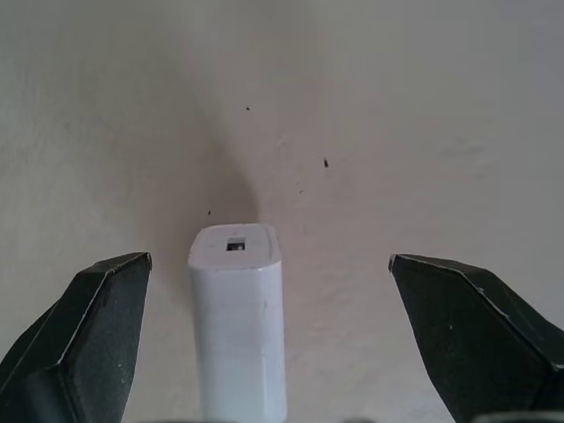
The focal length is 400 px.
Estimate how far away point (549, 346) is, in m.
0.061
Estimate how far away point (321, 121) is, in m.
0.120
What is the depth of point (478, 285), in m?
0.073
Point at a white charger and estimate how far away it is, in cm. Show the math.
Position in the image: (235, 258)
Opposite edges: (195, 329), (283, 326)
Span in pixels = sqrt((283 - 195)^2 + (329 - 326)^2) = 88 px
Real span: about 2.2 cm
Depth = focal length * real span / span in pixels = 400 * 2.2 / 88 = 10.0 cm
